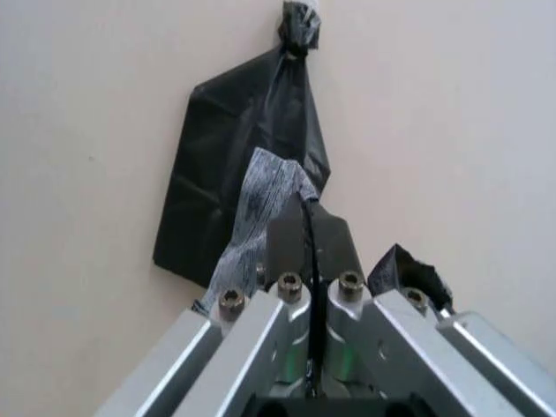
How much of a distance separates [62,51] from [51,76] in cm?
3.2

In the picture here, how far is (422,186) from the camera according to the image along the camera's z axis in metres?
0.69

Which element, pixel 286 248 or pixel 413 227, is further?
pixel 413 227

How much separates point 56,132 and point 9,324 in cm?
25.4

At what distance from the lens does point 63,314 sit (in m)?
0.49

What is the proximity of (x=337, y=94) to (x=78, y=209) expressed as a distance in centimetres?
49.5

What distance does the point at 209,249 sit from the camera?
1.677 feet

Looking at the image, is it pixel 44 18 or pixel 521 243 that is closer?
pixel 44 18

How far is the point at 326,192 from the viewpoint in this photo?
0.61 meters

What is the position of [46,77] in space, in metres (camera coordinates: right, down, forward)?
(-0.344, -0.147, 0.420)

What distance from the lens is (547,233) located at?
883mm

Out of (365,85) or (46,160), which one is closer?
(46,160)

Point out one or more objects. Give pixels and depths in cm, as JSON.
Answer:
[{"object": "bag", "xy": [212, 163], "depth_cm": 49.2}]

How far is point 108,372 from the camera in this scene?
1.748 feet

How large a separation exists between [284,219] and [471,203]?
82.0 centimetres

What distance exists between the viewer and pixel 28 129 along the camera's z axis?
1.395 feet

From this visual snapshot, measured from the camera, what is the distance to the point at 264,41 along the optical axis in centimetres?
51.4

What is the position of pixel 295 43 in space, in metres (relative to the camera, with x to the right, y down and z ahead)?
(0.032, -0.217, 0.500)
